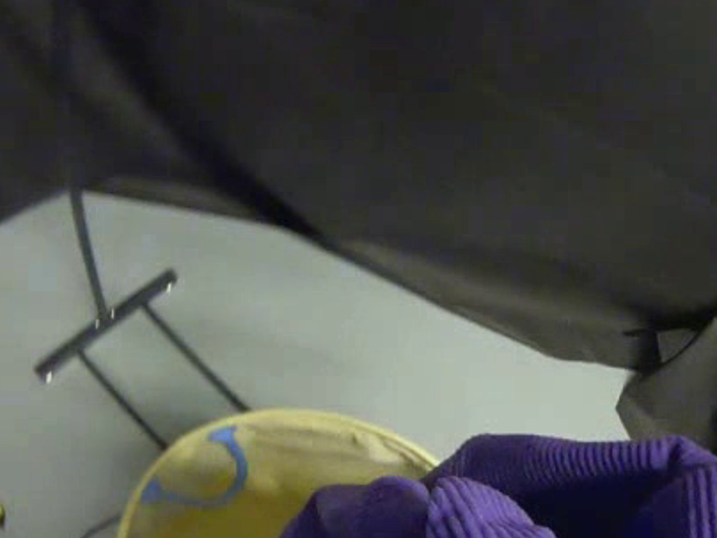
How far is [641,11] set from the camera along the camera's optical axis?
0.50 meters

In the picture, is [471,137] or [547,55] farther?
[471,137]

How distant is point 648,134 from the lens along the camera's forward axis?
0.59m

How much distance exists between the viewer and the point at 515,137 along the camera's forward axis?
65.3 centimetres

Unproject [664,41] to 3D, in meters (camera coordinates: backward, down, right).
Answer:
(-0.510, -0.297, 0.311)

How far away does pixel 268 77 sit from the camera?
695 mm

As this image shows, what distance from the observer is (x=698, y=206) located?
0.62 m

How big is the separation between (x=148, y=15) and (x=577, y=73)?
21.72 inches

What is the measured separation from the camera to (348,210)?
0.82 m

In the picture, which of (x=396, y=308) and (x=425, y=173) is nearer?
(x=425, y=173)

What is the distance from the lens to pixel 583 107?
600 millimetres

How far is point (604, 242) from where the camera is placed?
72.3cm

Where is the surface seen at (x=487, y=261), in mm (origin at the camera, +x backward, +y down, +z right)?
(-823, -14, 189)

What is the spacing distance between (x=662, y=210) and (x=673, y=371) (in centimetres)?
27.1

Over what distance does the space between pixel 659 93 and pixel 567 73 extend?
11.0cm

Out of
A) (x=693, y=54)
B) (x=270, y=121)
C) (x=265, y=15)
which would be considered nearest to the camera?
(x=693, y=54)

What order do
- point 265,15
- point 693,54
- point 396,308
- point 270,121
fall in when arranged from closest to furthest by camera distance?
point 693,54, point 265,15, point 270,121, point 396,308

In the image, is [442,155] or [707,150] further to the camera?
[442,155]

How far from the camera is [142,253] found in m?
0.96

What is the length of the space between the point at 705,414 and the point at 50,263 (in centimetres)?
111.2

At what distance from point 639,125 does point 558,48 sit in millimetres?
145

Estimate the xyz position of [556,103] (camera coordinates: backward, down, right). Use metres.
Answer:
(-0.605, -0.224, 0.217)

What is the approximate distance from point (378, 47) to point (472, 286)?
0.44m
